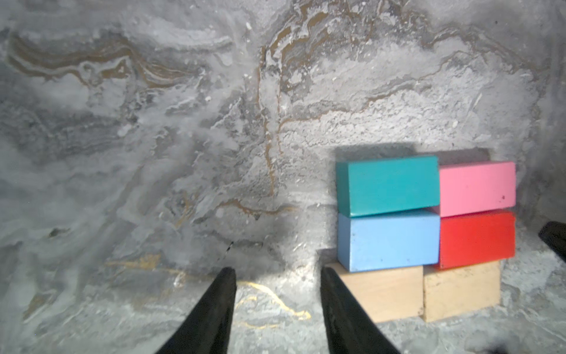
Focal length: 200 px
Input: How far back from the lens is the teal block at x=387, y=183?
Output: 11.4 centimetres or so.
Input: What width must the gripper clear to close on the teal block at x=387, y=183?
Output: Best guess: 2.9 centimetres.
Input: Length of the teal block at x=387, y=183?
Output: I make the teal block at x=387, y=183 about 6.3 centimetres.
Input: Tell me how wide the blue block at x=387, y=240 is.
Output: About 3.1 centimetres.
